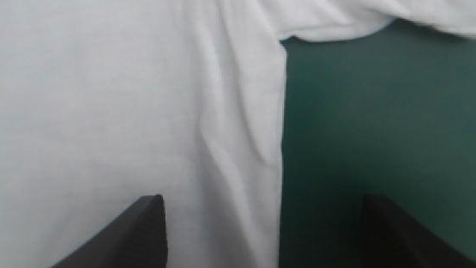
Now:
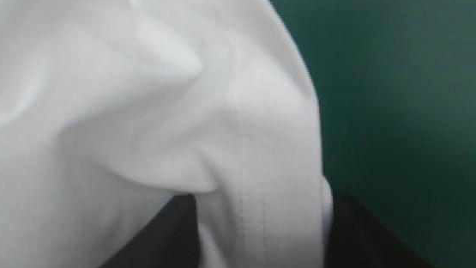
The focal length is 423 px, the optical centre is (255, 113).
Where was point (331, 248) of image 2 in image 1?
on the gripper
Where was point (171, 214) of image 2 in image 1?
on the gripper
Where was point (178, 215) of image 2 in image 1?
on the gripper
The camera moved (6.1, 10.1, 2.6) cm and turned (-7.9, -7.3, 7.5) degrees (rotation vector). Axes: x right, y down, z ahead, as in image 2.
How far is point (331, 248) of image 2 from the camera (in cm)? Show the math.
Match in image 1: it moves with the camera, so can't triangulate
Depth ≈ 11.6 cm
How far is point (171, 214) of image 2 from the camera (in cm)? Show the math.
Match in image 1: it moves with the camera, so can't triangulate
Depth ≈ 10.5 cm
